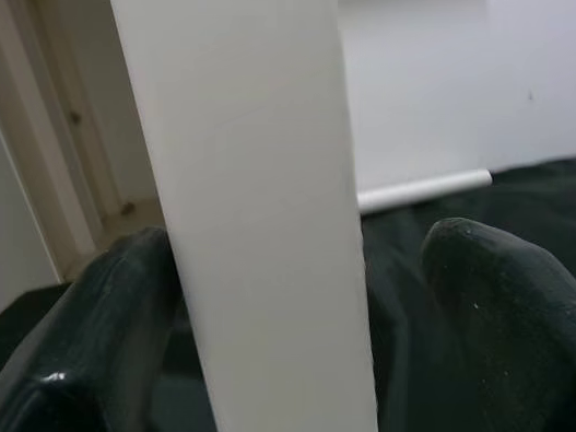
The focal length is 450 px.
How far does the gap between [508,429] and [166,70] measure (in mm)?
79

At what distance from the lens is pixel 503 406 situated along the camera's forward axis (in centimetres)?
7.1

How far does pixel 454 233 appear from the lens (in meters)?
0.086

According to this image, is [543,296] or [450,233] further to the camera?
[450,233]

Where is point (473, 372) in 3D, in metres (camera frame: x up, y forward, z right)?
(-0.028, 0.080, 0.033)

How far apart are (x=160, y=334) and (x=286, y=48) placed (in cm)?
5.4

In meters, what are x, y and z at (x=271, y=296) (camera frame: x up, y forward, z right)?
(-0.016, 0.086, -0.003)

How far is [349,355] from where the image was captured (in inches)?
3.63

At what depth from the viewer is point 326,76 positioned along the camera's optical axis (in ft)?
0.243

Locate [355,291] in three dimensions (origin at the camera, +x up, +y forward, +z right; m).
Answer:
(-0.015, 0.087, 0.013)

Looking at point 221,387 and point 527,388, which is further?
point 221,387

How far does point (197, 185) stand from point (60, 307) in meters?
0.030

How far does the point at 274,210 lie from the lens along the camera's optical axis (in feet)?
0.265

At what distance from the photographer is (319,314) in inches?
3.45

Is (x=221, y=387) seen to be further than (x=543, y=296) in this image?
Yes

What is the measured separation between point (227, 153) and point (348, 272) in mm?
32

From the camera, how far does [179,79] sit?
0.242 feet

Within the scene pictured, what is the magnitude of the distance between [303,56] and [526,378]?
0.060 meters

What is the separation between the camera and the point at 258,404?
3.72 inches

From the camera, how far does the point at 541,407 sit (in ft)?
0.203

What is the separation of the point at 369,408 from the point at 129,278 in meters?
0.061
